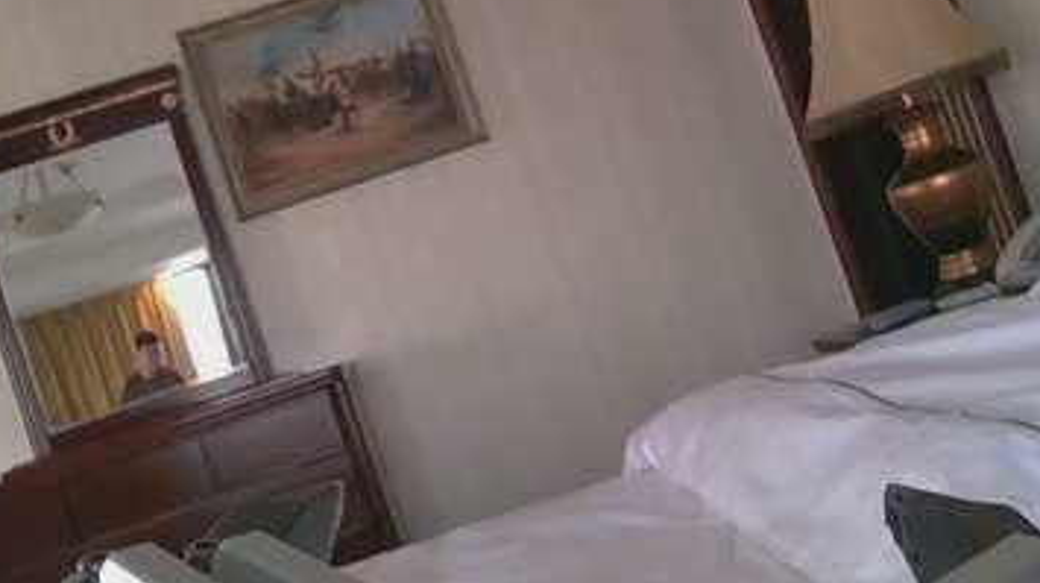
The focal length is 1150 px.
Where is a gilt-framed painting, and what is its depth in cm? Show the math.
Pixel: (329, 89)
Edges: (212, 126), (456, 44)
Apparent size = sqrt((456 - 212)^2 + (126 - 44)^2) = 257 px
Real size ≈ 79.3 cm
Depth = focal length * real size / apparent size = 1150 * 79.3 / 257 = 354.8 cm
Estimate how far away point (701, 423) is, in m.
1.34
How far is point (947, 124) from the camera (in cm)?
243.1
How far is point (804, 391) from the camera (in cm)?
116.8
